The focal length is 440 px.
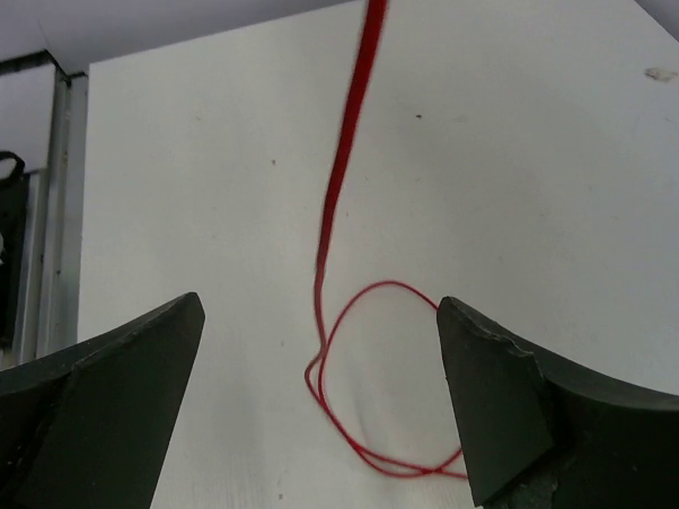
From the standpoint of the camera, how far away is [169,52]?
58.7cm

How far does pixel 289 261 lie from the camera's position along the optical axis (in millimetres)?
410

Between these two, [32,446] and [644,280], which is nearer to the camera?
[32,446]

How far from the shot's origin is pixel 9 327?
397mm

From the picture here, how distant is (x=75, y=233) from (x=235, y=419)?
27.2 cm

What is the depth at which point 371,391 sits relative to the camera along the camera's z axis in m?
0.346

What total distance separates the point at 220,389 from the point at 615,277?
0.344 metres

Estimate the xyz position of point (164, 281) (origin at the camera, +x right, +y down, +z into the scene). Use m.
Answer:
(-0.164, 0.025, 0.412)

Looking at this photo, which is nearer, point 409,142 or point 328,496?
point 328,496

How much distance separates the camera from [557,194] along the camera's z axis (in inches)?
16.52

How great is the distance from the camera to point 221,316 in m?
0.389

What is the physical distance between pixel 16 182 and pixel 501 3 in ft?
2.051

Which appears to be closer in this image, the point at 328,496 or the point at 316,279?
the point at 328,496

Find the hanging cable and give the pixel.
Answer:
[333,192]

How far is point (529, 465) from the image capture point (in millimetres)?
83

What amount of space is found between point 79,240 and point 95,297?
3.13 inches

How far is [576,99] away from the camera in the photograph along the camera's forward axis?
18.76 inches

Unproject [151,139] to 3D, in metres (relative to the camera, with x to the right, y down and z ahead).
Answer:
(-0.217, -0.132, 0.507)
